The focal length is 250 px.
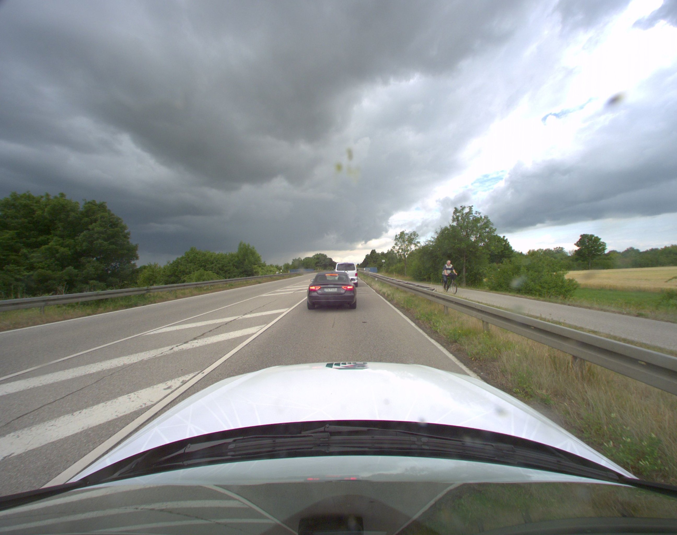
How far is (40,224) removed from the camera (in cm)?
1992

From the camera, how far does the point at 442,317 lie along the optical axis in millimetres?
6471

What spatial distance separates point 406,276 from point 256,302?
24.3m

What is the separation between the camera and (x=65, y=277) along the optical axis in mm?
17842

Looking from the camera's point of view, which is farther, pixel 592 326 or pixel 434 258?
pixel 434 258

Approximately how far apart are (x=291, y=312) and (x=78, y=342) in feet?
16.9

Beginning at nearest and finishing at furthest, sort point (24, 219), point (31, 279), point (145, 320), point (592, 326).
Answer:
point (592, 326) < point (145, 320) < point (31, 279) < point (24, 219)

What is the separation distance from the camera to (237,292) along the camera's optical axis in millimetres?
16954

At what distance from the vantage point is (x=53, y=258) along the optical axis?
1859cm

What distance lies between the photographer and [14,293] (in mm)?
15669

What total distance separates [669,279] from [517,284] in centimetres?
602

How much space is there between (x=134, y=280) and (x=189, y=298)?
13264 mm

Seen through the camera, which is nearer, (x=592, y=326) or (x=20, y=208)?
(x=592, y=326)

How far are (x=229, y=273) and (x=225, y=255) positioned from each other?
229cm

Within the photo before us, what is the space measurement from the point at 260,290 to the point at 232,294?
2.41m

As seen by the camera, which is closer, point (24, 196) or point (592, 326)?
point (592, 326)

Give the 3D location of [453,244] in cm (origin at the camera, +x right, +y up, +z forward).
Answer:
(793, 152, 1828)

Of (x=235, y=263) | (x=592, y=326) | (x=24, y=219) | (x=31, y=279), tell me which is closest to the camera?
(x=592, y=326)

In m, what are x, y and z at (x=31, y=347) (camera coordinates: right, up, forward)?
(-6.37, -1.64, 5.17)

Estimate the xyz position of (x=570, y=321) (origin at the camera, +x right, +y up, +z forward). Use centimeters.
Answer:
(602, -146, 671)

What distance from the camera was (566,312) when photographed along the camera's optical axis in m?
7.97

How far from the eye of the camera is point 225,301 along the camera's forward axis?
1224 cm

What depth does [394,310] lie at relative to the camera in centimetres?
884
